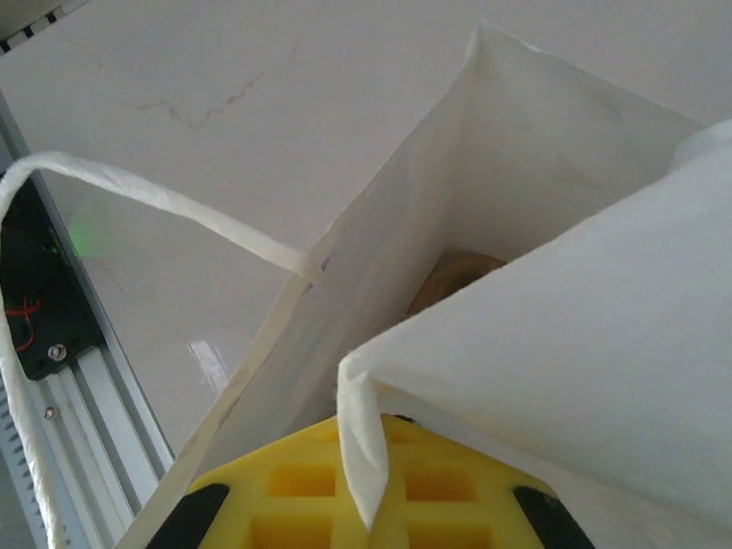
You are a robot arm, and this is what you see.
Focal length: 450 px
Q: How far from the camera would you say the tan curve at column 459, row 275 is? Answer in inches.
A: 10.9 inches
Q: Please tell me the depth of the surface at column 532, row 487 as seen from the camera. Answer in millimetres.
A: 63 millimetres
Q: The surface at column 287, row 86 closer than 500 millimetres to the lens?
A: yep
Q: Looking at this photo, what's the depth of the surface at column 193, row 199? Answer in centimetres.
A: 39.7 centimetres
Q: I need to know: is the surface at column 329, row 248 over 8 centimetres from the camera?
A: yep
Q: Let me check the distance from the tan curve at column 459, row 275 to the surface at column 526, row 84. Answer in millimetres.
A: 169 millimetres
